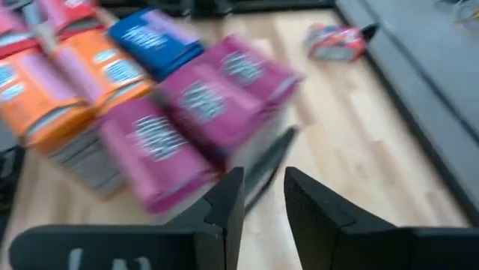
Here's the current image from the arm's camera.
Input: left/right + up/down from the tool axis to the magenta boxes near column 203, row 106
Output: left: 0.037 m; up: 0.019 m
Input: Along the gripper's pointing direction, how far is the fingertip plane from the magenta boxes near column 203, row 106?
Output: about 0.061 m
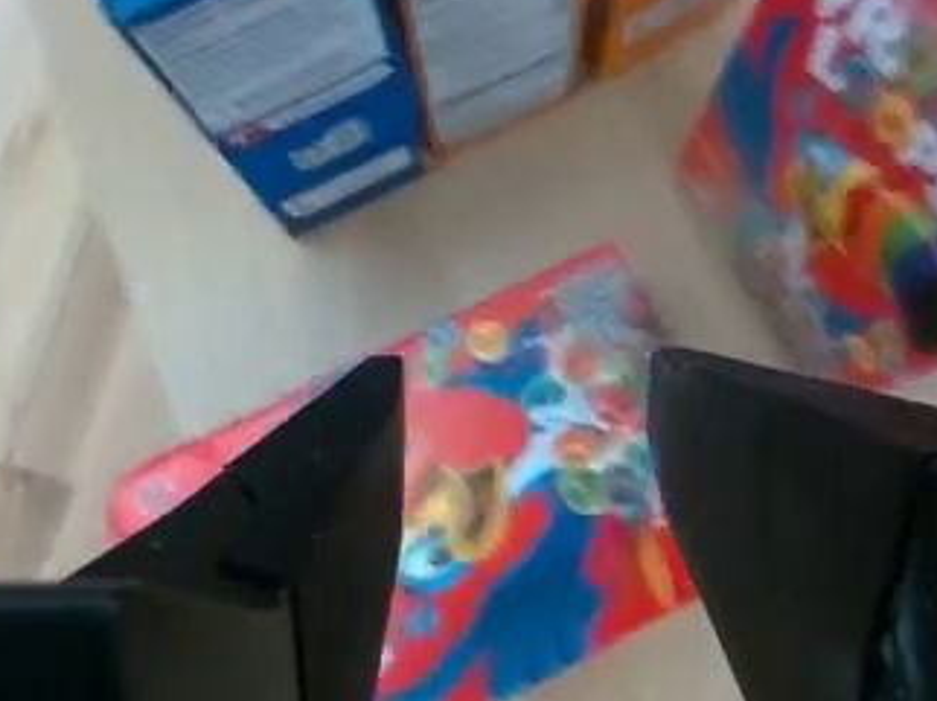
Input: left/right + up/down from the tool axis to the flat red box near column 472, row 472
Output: left: 0.002 m; down: 0.064 m
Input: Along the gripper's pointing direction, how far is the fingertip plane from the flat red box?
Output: about 0.079 m
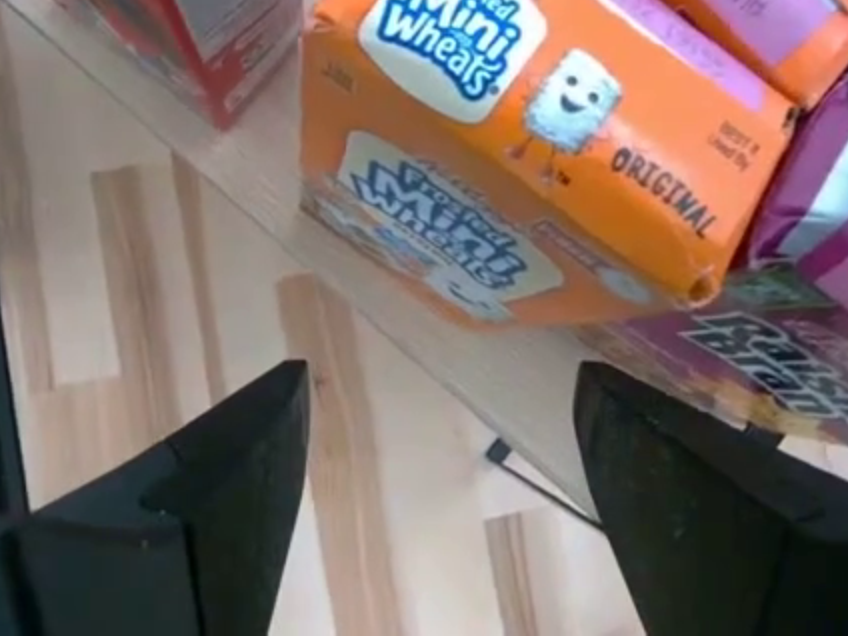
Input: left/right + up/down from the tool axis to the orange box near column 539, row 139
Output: right: 0.011 m; up: 0.042 m
